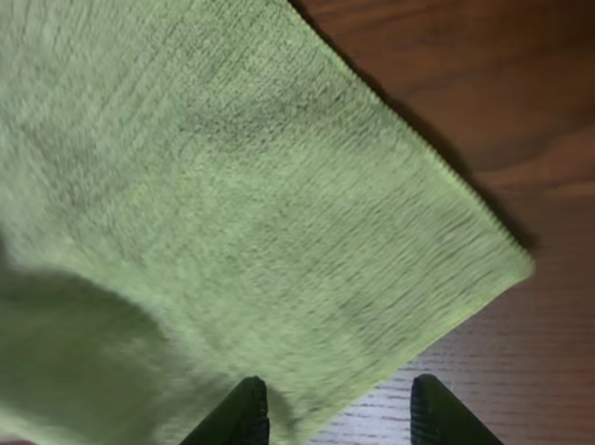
The forward distance from the fingertips along the tool axis to the cloth at (x=220, y=231) is 131 mm.
Measured against the claw, the cloth at (x=220, y=231) lies left.
